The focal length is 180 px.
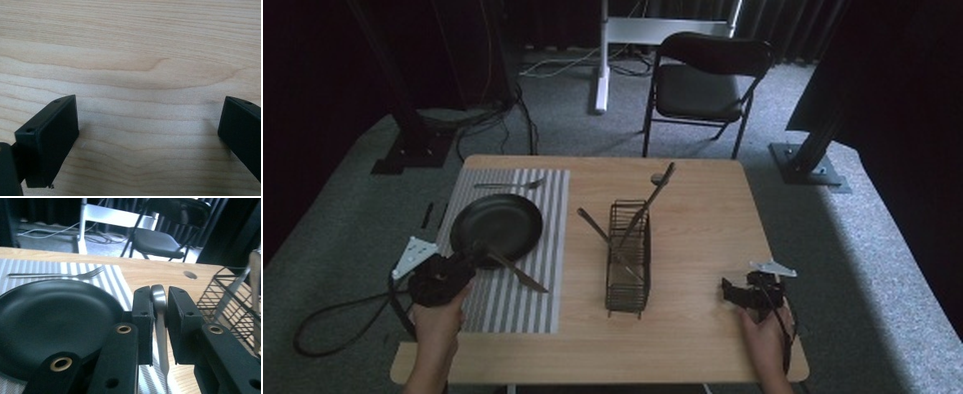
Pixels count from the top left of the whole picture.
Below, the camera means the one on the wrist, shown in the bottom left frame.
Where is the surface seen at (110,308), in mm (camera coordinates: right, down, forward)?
(-39, 25, 353)

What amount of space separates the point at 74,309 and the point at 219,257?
4.960 ft

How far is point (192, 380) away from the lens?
11.31 inches

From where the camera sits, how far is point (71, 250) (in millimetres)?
1753

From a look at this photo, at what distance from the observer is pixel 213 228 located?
57.76 inches

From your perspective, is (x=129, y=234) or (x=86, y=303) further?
(x=129, y=234)

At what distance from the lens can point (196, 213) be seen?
101.3 cm

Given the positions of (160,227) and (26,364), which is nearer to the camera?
(26,364)

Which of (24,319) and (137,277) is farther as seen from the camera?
(137,277)

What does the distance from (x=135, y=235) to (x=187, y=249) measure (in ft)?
1.328

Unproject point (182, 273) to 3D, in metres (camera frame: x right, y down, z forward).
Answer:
(0.175, -0.076, 0.586)

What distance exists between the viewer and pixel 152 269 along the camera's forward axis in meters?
0.557

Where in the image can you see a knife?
[159, 333]

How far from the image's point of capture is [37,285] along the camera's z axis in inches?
13.24

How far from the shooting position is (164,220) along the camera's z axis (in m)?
2.216

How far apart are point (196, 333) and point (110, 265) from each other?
457 millimetres

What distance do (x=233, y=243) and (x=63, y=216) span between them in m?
1.784

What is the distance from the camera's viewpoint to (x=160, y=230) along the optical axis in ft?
7.554
